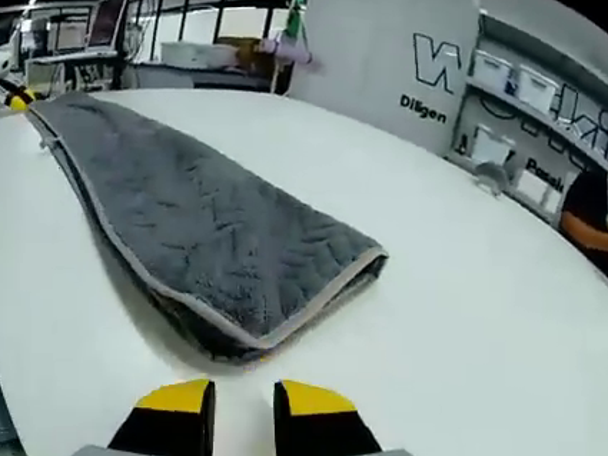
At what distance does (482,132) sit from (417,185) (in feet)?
6.073

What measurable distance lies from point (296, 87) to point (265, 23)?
1.600 meters

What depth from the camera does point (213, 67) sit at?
2.372m

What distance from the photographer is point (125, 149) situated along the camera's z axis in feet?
1.011

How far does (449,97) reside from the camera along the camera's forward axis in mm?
2297

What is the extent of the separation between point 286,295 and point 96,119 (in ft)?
1.533

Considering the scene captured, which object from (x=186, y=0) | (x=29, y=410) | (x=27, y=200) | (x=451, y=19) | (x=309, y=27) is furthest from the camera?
(x=186, y=0)

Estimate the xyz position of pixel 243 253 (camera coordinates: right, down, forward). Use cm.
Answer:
(-3.8, 1.7, 19.1)

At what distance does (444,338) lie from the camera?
0.652 feet

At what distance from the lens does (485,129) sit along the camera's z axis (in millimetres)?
1845

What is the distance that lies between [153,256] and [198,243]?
0.104 feet

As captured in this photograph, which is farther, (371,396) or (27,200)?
(27,200)

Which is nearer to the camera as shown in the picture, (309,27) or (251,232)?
(251,232)

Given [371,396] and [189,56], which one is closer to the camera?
[371,396]

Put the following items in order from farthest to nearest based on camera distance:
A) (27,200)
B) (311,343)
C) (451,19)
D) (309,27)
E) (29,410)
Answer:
1. (309,27)
2. (451,19)
3. (27,200)
4. (311,343)
5. (29,410)

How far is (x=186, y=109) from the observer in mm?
634

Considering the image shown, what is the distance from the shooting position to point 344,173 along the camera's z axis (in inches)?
18.07

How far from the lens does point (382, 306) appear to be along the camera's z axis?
0.691ft

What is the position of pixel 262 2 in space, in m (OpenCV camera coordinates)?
(-0.402, -3.187, 3.350)

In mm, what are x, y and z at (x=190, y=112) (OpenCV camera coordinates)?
(-245, -265, 610)

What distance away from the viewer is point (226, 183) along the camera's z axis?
0.890 feet

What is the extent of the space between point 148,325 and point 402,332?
162 mm

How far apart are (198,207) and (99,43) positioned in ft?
3.467
